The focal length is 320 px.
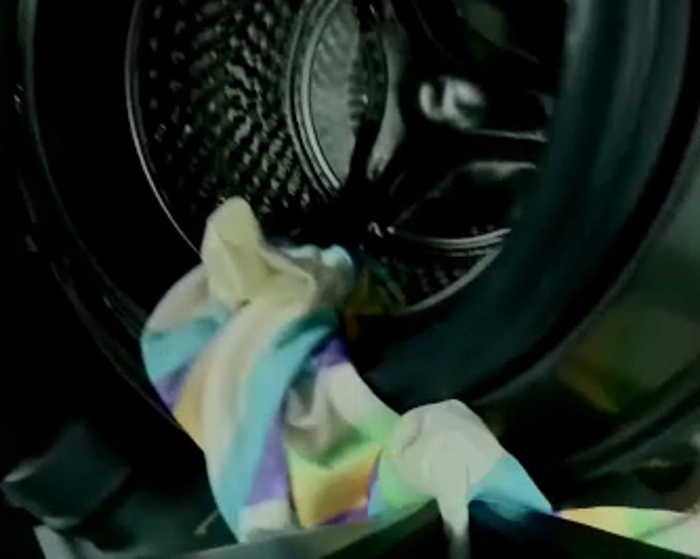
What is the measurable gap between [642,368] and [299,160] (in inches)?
23.53

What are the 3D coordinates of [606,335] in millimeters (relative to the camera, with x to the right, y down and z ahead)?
(71, 13, 69)

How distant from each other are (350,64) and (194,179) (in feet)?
0.95

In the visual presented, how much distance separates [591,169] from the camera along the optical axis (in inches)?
2.36

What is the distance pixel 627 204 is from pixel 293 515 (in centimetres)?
19.0

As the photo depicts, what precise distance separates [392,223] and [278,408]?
0.46 metres

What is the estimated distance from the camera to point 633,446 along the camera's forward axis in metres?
0.07

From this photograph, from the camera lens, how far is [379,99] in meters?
0.49

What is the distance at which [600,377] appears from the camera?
74 millimetres

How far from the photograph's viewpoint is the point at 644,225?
5.5 centimetres

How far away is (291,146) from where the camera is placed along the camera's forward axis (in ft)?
1.88

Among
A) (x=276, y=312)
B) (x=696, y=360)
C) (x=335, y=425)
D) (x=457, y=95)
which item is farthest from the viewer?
(x=457, y=95)

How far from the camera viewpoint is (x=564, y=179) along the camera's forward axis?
0.07 meters

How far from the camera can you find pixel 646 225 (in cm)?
5.5

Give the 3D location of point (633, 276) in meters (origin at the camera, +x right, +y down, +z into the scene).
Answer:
(0.070, -0.004, 0.060)

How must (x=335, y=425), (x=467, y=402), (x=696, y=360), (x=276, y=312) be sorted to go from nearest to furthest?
(x=696, y=360), (x=467, y=402), (x=335, y=425), (x=276, y=312)

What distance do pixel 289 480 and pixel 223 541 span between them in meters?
0.40

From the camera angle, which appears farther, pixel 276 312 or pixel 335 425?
pixel 276 312

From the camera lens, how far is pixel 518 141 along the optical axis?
41.1 cm

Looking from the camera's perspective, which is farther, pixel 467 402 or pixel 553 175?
pixel 467 402

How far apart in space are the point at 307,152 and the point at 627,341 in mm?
602

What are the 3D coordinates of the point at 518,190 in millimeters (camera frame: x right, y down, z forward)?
(244, -148, 441)

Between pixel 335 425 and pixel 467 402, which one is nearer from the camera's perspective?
pixel 467 402
